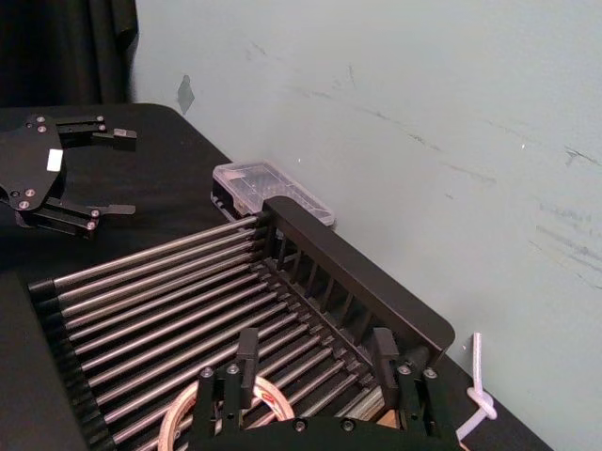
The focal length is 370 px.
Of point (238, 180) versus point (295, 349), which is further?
point (238, 180)

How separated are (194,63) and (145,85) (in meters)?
0.274

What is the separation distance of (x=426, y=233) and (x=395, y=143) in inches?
3.70

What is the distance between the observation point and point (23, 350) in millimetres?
203

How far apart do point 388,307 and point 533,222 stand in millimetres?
131

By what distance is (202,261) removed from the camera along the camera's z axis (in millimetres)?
348

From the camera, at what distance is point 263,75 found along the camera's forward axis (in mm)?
502

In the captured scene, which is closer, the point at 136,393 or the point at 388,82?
the point at 136,393

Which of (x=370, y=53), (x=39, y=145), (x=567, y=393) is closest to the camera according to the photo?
(x=39, y=145)

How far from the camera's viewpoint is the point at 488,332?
0.337m

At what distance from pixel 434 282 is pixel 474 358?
7.8cm

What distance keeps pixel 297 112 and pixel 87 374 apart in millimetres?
357

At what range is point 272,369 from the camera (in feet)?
0.997

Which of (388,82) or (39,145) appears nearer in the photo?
(39,145)

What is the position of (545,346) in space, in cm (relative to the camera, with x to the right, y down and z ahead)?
(19.9, 9.5, 30.1)

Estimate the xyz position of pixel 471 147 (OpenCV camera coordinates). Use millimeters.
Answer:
(140, -69, 306)

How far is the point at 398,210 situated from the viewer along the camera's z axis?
0.383 m

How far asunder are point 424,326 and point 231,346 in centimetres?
15.9

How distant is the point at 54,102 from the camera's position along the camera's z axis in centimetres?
82.2

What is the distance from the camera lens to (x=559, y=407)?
1.002 feet

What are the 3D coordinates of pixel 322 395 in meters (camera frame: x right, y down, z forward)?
(0.016, 0.136, 0.305)

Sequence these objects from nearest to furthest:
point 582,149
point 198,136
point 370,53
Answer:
1. point 582,149
2. point 370,53
3. point 198,136

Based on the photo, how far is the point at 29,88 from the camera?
797 mm
